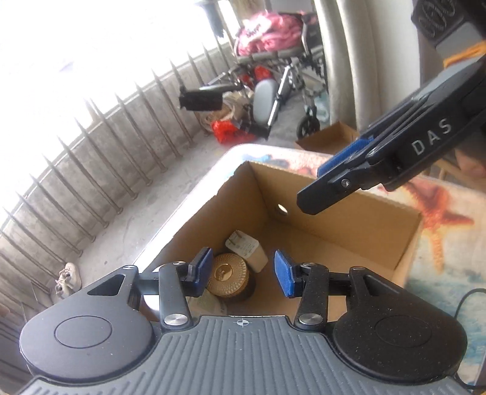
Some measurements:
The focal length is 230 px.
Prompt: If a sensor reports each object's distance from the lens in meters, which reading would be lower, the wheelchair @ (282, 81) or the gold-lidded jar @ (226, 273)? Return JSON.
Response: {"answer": "the gold-lidded jar"}

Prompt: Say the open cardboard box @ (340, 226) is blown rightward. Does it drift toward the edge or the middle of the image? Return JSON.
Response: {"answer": "the edge"}

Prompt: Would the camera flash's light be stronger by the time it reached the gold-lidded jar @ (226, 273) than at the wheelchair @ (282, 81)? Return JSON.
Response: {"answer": "yes"}

